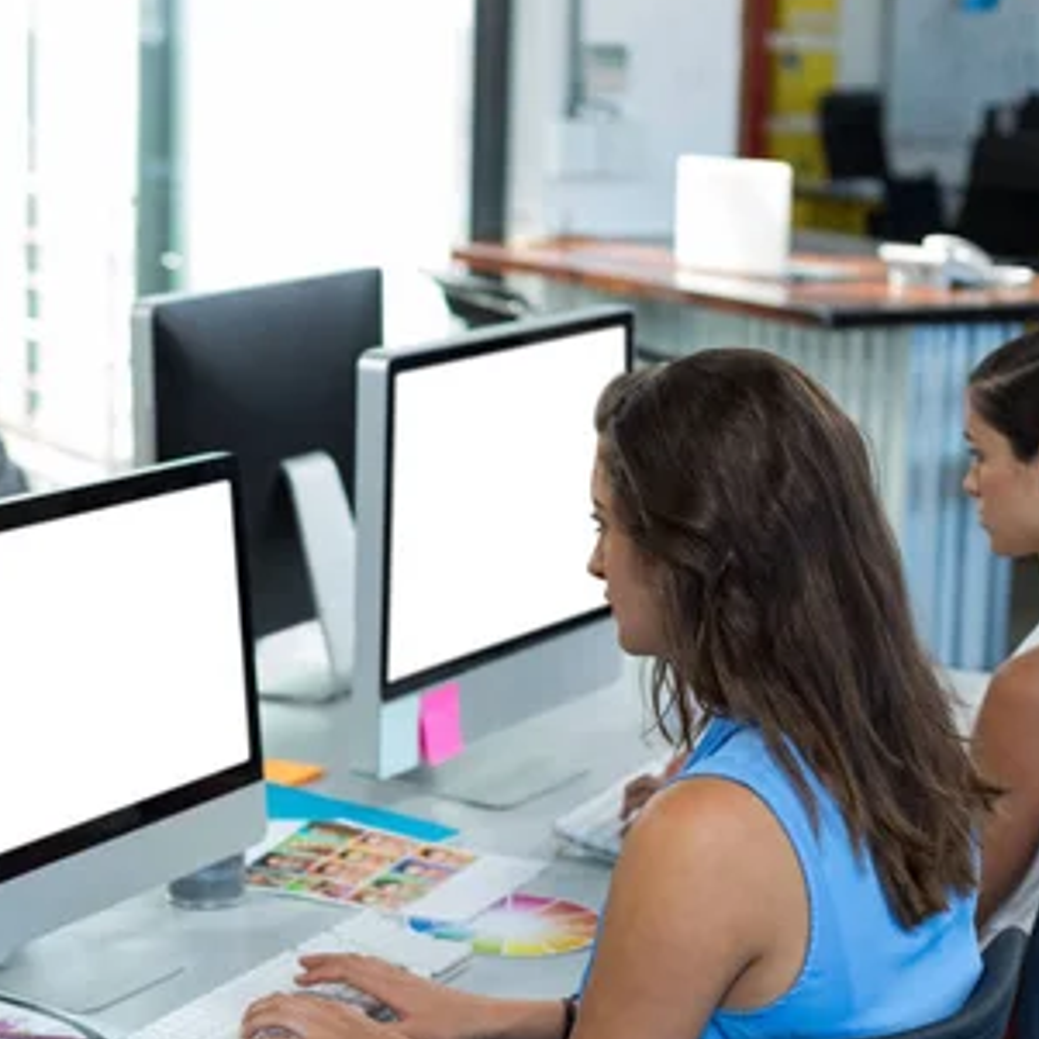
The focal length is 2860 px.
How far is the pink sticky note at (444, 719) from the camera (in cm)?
289.5
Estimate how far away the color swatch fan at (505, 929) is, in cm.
253.5
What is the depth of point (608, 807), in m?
2.76
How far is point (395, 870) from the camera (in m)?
2.69
